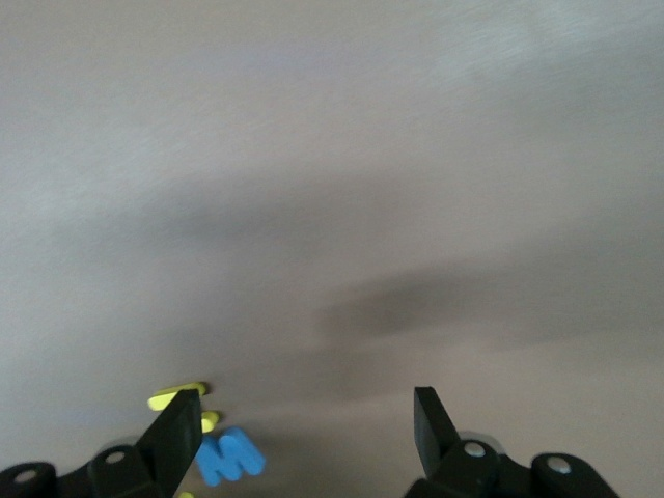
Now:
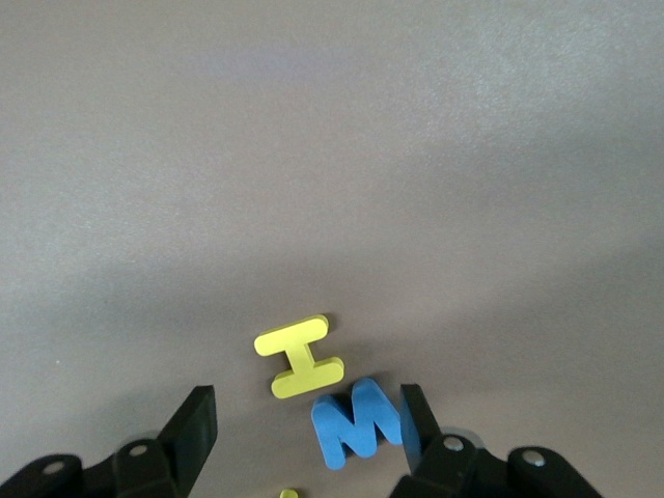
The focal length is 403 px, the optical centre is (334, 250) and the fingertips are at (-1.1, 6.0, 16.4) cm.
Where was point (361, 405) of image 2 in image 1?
[228, 447]
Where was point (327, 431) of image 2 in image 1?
[205, 461]
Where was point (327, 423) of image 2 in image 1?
[204, 457]
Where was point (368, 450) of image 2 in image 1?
[234, 477]
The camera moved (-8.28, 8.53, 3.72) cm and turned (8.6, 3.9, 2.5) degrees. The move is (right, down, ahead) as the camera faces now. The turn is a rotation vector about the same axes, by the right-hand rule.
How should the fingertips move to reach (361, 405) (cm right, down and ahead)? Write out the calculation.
In image 1: (228, 447)
Lens distortion: small
With the camera's turn undone = (228, 447) rotated by (-8.6, -3.9, -2.5) degrees = (198, 540)
Disparity in x = 198 - 361 = -163 px
Pixels from centre = 198 - 334 = -136 px
Depth = (focal length × move right - pixels from centre × move ahead) / disparity = (403 × (-8.28) - (-136) × 3.72) / (-163) = (-3336.84 - (-505.92)) / (-163) = -2830.92 / (-163) = 17.4 cm
Right of the camera = (x - centre x) × depth / focal length = (361 - 334) × 17.4 / 403 = 1.2 cm
Down from the camera = (y - centre y) × depth / focal length = (405 - 250) × 17.4 / 403 = 6.7 cm
From the fingertips = (right, down, depth) - fingertips = (1.2, 6.7, 17.4) - (-1.1, 6.0, 16.4) = (2.3, 0.7, 1.0) cm
Between the fingers? maybe
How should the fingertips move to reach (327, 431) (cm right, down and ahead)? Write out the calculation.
In image 1: (205, 461)
Lens distortion: small
With the camera's turn undone = (205, 461) rotated by (-8.6, -3.9, -2.5) degrees = (171, 559)
Disparity in x = 171 - 327 = -156 px
Pixels from centre = 171 - 334 = -163 px
Depth = (focal length × move right - pixels from centre × move ahead) / disparity = (403 × (-8.28) - (-163) × 3.72) / (-156) = (-3336.84 - (-606.36)) / (-156) = -2730.48 / (-156) = 17.5 cm
Right of the camera = (x - centre x) × depth / focal length = (327 - 334) × 17.5 / 403 = -0.3 cm
Down from the camera = (y - centre y) × depth / focal length = (431 - 250) × 17.5 / 403 = 7.9 cm
From the fingertips = (right, down, depth) - fingertips = (-0.3, 7.9, 17.5) - (-1.1, 6.0, 16.4) = (0.8, 1.9, 1.1) cm
Between the fingers? no
